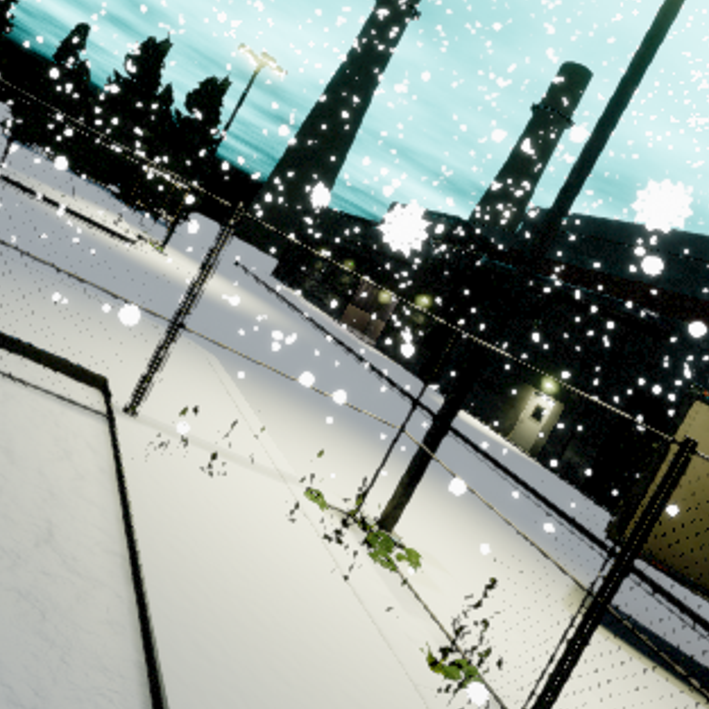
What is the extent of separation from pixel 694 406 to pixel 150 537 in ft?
31.0

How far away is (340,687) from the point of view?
588cm

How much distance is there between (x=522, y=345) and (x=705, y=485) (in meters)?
24.0

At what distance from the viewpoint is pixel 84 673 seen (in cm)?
453

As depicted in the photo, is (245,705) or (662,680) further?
(662,680)

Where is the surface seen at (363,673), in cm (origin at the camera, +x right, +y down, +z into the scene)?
(3, 254, 628)

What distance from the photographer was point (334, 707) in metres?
5.56

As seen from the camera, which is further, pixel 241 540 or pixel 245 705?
pixel 241 540

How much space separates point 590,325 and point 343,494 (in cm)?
2376

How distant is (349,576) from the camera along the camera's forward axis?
314 inches

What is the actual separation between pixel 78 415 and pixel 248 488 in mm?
2185

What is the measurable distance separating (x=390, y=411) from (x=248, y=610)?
1804 centimetres

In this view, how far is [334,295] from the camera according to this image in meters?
54.4

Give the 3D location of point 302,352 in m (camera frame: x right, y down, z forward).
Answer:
(-1.99, -0.19, 26.26)

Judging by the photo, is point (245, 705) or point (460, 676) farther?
point (460, 676)

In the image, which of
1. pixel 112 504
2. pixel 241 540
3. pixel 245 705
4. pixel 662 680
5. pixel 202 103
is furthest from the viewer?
pixel 202 103

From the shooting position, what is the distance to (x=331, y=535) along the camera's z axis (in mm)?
8799

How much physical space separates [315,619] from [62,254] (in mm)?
14861

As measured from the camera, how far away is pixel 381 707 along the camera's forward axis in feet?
19.5

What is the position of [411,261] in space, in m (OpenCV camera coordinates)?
(3.47, -6.22, 47.33)

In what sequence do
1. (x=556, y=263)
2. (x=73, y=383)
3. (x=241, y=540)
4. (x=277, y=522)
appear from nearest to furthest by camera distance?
(x=241, y=540) → (x=277, y=522) → (x=73, y=383) → (x=556, y=263)

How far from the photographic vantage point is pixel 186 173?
55292 mm

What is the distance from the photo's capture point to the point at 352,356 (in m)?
33.9
